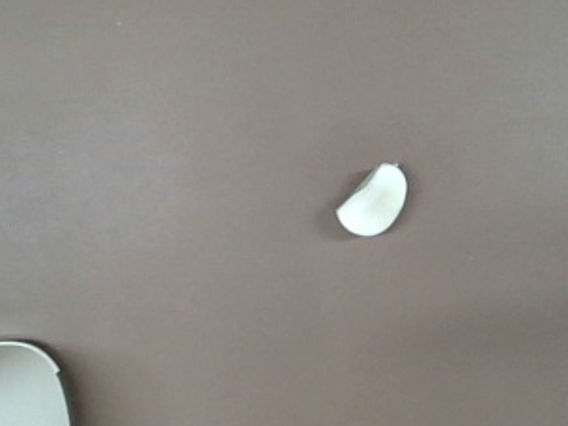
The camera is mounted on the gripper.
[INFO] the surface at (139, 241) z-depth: 64 cm.
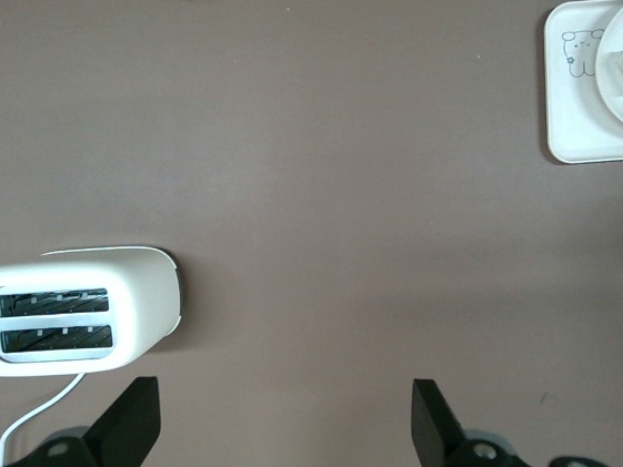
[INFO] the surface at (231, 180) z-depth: 62 cm.
